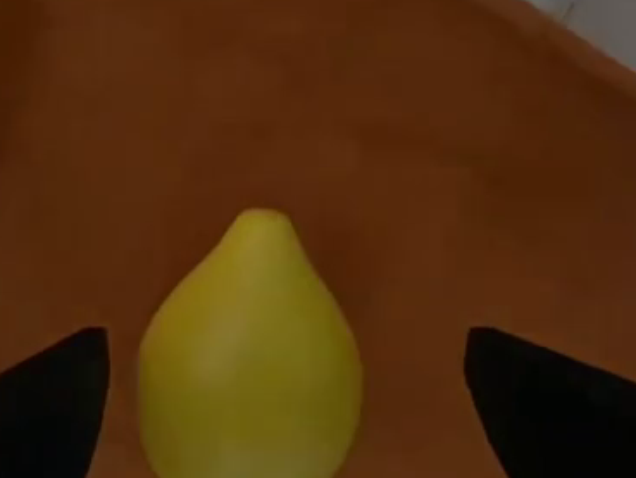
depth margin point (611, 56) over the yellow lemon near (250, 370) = 3.8 cm
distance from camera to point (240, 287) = 10.5 cm
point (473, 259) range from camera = 13.9 cm
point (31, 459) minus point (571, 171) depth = -7.1 cm
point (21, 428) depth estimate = 6.6 cm
